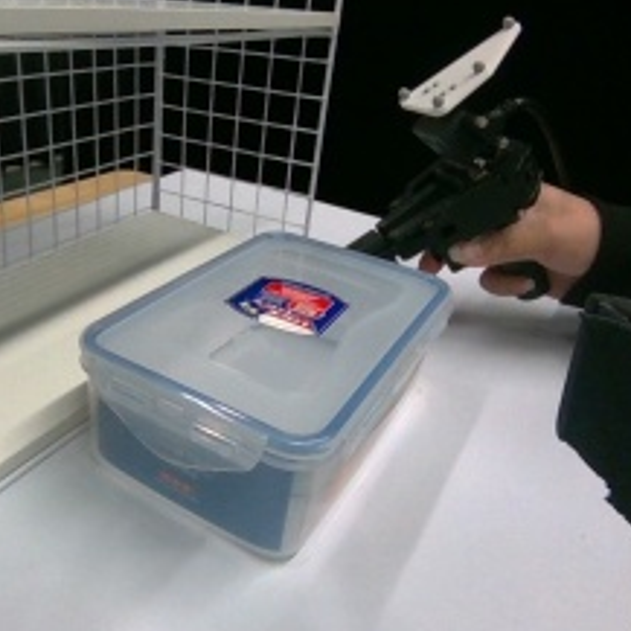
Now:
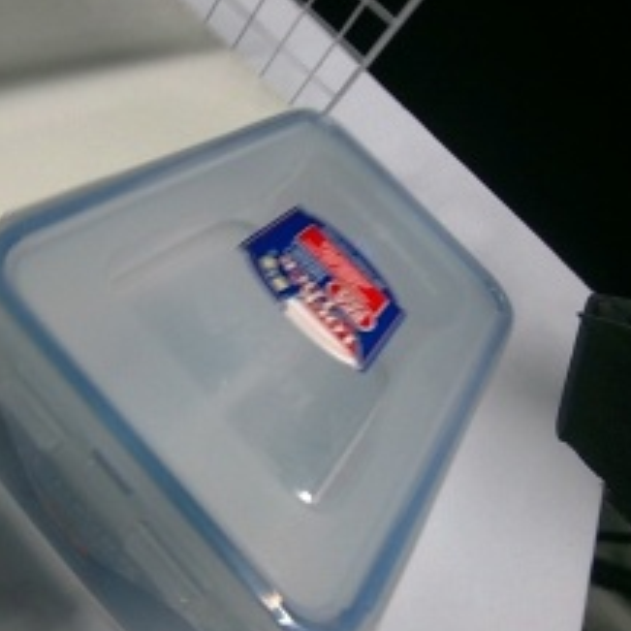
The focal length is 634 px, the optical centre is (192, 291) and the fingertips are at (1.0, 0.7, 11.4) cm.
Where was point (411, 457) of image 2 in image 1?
[366, 367]
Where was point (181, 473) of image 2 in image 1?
[211, 395]
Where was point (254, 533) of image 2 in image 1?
[260, 412]
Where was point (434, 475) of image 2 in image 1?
[385, 370]
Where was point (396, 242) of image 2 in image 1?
[339, 275]
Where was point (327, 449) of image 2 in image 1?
[302, 372]
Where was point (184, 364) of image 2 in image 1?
[202, 354]
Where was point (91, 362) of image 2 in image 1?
[149, 363]
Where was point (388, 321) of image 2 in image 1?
[335, 310]
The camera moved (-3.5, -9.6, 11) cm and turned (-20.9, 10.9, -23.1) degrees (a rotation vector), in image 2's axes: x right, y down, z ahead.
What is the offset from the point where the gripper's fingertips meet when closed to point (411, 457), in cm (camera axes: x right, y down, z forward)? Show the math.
Same point in image 1: (366, 367)
Lens distortion: small
With the camera's turn undone = (366, 367) rotated by (20.9, -10.9, 23.1) degrees = (248, 177)
Disparity in y = 177 - 457 = -280 px
Pixels from centre = 177 - 291 = -114 px
Depth = (focal length * move down - pixels from centre * move ahead) / disparity = (634 * (-9.6) - (-114) * 11) / (-280) = (-6086.4 - (-1254)) / (-280) = -4832.4 / (-280) = 17.3 cm
Right of the camera = (x - centre x) * depth / focal length = (411 - 192) * 17.3 / 634 = 6.0 cm
Down from the camera = (y - centre y) * depth / focal length = (457 - 291) * 17.3 / 634 = 4.5 cm
From the fingertips = (right, down, depth) - fingertips = (6.0, 4.5, 17.3) - (1.0, 0.7, 11.4) = (5.0, 3.8, 5.9) cm
Is that point where the fingertips would close? no
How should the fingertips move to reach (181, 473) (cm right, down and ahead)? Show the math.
Same point in image 1: (211, 395)
Lens distortion: small
With the camera's turn undone = (211, 395) rotated by (20.9, -10.9, 23.1) degrees = (95, 141)
Disparity in y = 141 - 473 = -332 px
Pixels from centre = 141 - 291 = -150 px
Depth = (focal length * move down - pixels from centre * move ahead) / disparity = (634 * (-9.6) - (-150) * 11) / (-332) = (-6086.4 - (-1650)) / (-332) = -4436.4 / (-332) = 13.4 cm
Right of the camera = (x - centre x) * depth / focal length = (181 - 192) * 13.4 / 634 = -0.2 cm
Down from the camera = (y - centre y) * depth / focal length = (473 - 291) * 13.4 / 634 = 3.8 cm
From the fingertips = (right, down, depth) - fingertips = (-0.2, 3.8, 13.4) - (1.0, 0.7, 11.4) = (-1.2, 3.1, 2.0) cm
Is that point where the fingertips would close? no
